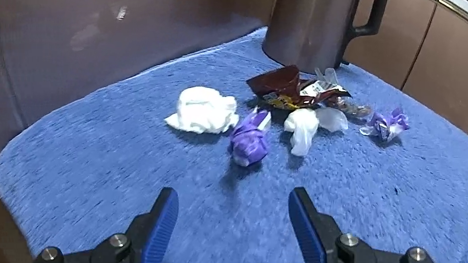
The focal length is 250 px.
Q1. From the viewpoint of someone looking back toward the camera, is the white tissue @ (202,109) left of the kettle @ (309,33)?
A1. no

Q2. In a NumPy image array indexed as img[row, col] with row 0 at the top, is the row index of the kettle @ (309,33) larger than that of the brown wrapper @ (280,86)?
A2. no

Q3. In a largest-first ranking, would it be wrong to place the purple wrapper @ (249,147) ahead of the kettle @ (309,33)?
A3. yes

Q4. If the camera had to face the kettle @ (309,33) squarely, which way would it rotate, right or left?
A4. right

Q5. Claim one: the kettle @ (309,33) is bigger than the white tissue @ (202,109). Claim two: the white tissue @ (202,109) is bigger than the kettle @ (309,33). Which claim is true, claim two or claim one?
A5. claim one

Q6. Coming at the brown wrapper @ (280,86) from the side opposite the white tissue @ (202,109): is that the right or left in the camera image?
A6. right

